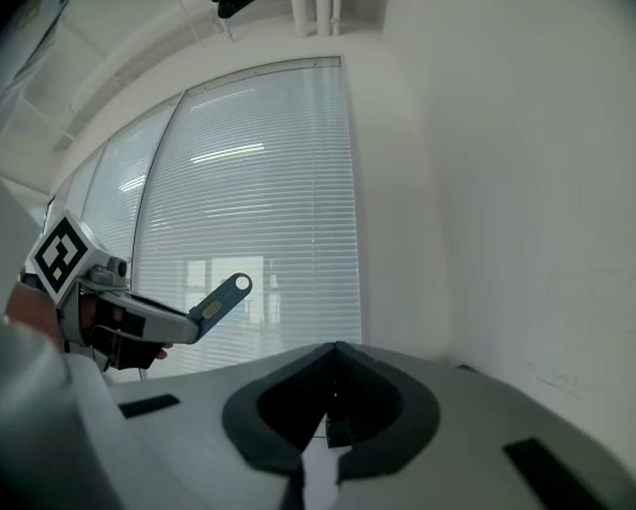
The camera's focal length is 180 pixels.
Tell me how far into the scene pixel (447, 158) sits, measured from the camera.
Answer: 44.5 cm.
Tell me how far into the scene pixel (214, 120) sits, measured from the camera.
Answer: 75.2 cm.
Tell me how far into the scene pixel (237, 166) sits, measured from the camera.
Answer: 68.1 cm.
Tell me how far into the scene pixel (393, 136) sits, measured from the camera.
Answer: 60.0 cm.
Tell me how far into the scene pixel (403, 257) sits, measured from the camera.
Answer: 53.0 cm.
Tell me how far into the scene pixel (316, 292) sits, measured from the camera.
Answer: 57.3 cm.
